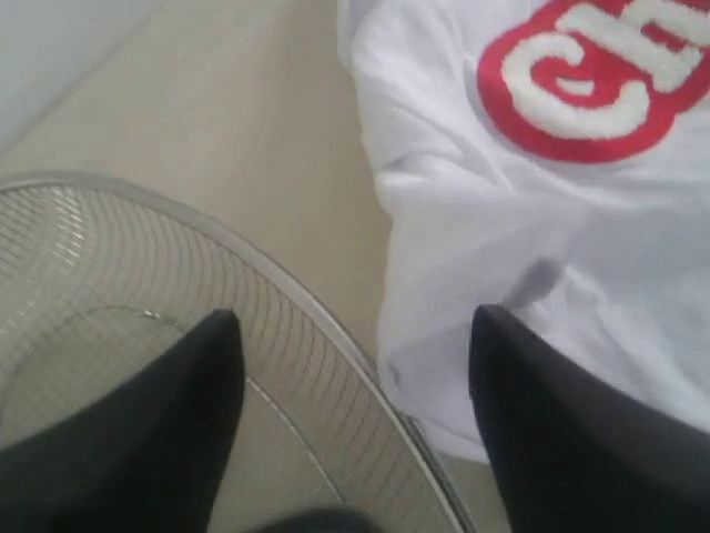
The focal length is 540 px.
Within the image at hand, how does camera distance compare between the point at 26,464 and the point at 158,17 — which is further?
the point at 158,17

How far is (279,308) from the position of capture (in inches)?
9.77

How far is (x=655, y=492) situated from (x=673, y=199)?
19.4 cm

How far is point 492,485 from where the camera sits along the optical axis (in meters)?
0.205

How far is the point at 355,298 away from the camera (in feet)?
0.795

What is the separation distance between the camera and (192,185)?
0.930 feet

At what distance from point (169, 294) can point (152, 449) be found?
194mm

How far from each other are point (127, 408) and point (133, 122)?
0.258 m

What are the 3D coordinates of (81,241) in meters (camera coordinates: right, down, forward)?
(-0.140, 0.000, 0.285)

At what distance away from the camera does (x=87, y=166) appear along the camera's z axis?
0.304 meters

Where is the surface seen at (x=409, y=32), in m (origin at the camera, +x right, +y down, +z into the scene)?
(0.024, -0.089, 0.233)

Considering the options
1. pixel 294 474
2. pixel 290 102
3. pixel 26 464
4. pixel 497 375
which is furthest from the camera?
pixel 290 102

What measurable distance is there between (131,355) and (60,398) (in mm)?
38

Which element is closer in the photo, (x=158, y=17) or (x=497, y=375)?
(x=497, y=375)

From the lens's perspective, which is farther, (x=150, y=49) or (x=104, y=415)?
(x=150, y=49)

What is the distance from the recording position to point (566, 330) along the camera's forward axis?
0.701 feet

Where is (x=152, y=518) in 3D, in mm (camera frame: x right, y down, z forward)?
(-29, 40, 79)

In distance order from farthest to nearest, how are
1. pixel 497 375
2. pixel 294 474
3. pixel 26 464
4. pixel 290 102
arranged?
pixel 290 102, pixel 294 474, pixel 497 375, pixel 26 464

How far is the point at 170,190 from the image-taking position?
286 millimetres

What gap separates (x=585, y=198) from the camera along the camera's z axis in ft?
0.739

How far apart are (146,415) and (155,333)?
0.188 meters

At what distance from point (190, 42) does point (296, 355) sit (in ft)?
0.650

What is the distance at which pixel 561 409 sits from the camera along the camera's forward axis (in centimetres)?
8.4
